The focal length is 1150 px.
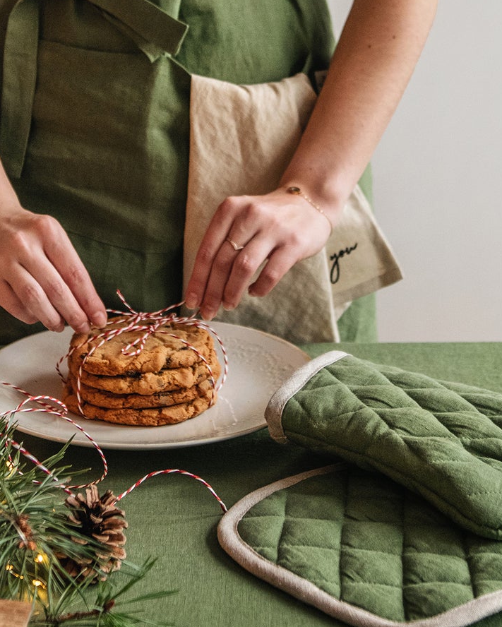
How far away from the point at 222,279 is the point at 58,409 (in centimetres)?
19

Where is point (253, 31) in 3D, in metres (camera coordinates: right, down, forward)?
(0.00, -0.30, 1.19)

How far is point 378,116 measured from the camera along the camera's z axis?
114 cm

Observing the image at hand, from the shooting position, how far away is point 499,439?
805mm

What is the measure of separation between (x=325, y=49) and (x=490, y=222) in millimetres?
1368

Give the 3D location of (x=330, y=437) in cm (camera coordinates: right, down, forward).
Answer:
(6, 9, 82)

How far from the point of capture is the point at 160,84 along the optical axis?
1.13 metres

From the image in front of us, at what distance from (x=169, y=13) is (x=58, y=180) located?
0.21m

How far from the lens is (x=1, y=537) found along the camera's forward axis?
2.29 ft

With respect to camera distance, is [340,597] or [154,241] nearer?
[340,597]

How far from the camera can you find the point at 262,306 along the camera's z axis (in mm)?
1158

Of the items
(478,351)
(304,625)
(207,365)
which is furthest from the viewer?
(478,351)

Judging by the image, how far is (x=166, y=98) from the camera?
1138 mm

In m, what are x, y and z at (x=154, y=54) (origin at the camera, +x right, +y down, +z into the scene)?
(-0.10, -0.26, 1.13)

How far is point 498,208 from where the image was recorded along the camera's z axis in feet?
8.41

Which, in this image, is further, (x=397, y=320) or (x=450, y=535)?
(x=397, y=320)

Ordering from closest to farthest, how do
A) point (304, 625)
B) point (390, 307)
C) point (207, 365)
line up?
1. point (304, 625)
2. point (207, 365)
3. point (390, 307)

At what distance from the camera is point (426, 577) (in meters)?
0.71

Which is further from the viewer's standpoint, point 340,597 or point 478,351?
point 478,351

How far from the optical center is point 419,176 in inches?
99.7

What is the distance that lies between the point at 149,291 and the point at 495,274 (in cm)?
157

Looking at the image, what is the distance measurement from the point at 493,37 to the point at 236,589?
1938mm

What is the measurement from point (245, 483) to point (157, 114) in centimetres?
44
